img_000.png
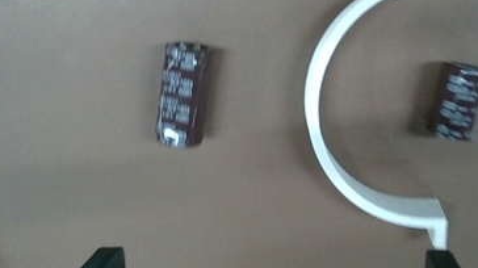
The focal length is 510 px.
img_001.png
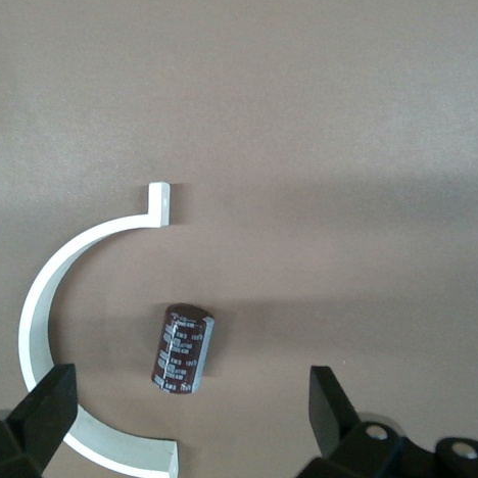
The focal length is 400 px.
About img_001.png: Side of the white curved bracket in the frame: left.
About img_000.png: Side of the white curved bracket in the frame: right.
